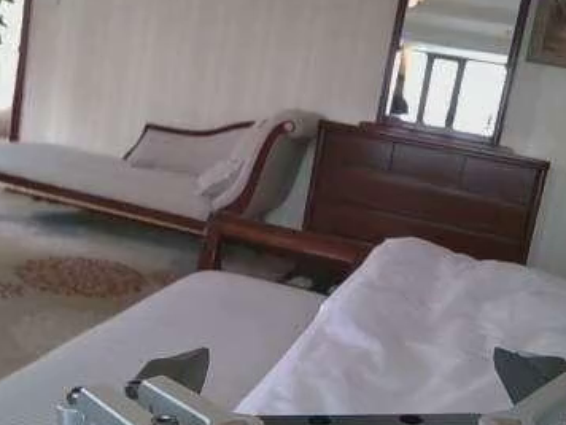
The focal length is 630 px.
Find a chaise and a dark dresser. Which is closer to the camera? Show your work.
Chaise: pixel (180, 175), depth ≈ 358.3 cm
Dark dresser: pixel (385, 180), depth ≈ 313.8 cm
Depths: 313.8 < 358.3
Answer: dark dresser
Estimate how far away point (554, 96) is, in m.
3.341
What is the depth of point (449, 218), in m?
3.095
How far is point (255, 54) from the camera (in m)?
3.650
